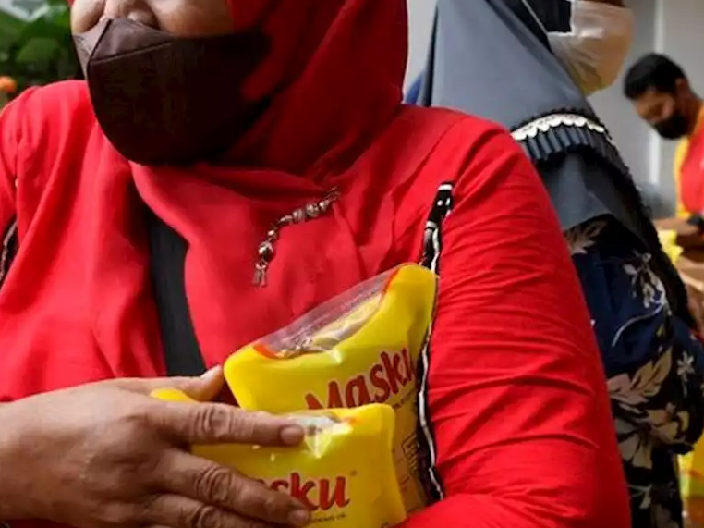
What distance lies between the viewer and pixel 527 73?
4.55 ft

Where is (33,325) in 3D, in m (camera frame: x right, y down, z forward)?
(-0.22, 0.04, 0.78)

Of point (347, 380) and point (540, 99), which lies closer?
point (347, 380)

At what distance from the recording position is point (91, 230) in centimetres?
81

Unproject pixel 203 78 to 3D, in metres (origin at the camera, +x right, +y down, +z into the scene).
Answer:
(-0.11, -0.13, 0.81)

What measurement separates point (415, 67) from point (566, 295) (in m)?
5.51

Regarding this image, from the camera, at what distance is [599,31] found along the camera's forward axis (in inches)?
61.6

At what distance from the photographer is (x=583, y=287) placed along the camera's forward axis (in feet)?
4.06

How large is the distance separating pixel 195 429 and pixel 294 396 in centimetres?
6

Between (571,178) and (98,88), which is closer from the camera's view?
(98,88)

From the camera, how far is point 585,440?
26.8 inches

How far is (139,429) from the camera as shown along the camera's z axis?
65cm

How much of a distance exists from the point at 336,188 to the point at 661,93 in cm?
356

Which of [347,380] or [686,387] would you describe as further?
[686,387]

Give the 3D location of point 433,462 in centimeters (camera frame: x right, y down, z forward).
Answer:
(5, 13, 70)

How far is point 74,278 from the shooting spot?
2.62 feet

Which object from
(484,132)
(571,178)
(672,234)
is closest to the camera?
(484,132)

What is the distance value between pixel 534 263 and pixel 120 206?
1.01ft

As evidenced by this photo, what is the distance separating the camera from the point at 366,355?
680mm

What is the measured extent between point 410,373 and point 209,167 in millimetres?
238

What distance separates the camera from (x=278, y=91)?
84cm

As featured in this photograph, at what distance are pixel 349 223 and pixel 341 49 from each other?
5.7 inches

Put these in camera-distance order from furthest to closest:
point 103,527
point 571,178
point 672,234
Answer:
point 672,234, point 571,178, point 103,527
